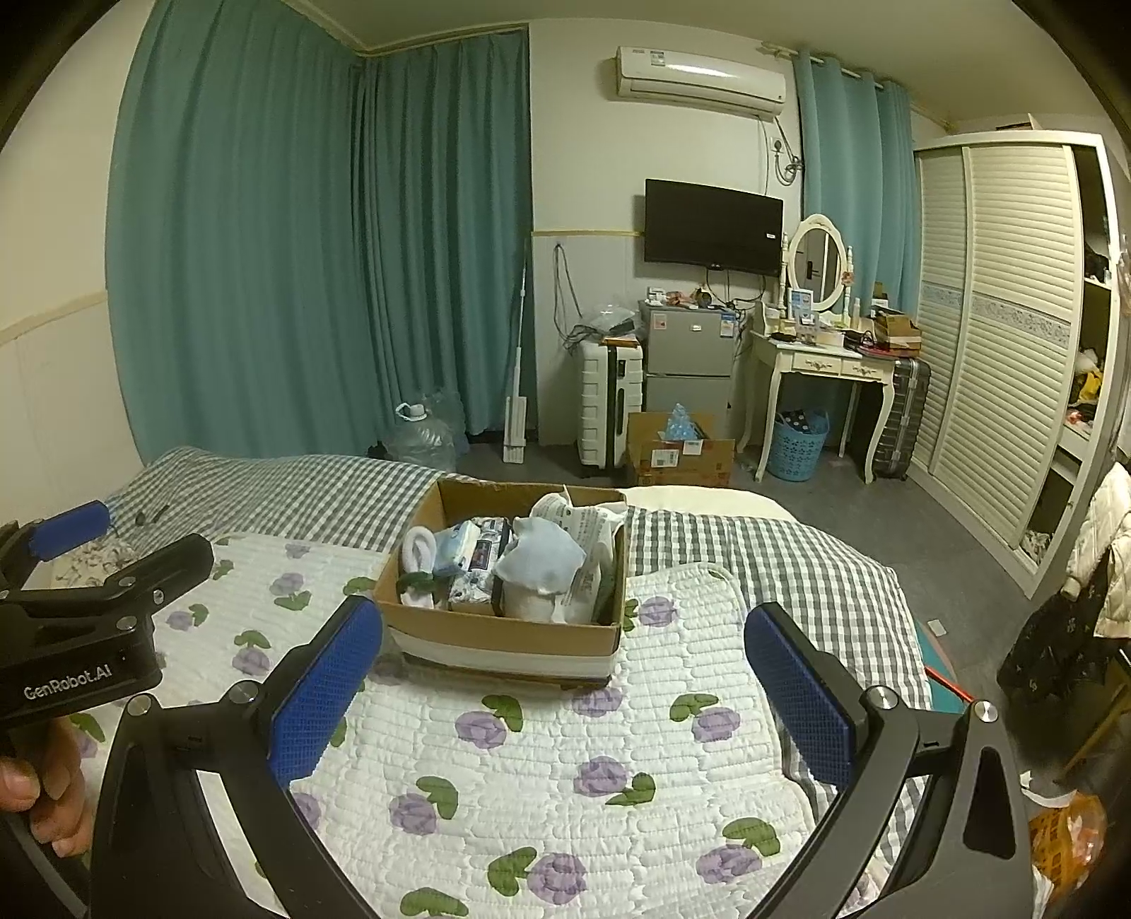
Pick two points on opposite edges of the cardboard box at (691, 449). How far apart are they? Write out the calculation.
Real span ≈ 45.1 cm
Edge pixels: (627, 448), (734, 450)
Span in pixels = sqrt((734 - 627)^2 + (450 - 448)^2) = 107 px
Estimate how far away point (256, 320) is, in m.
1.228
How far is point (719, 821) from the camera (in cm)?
24.9
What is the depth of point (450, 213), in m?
1.927
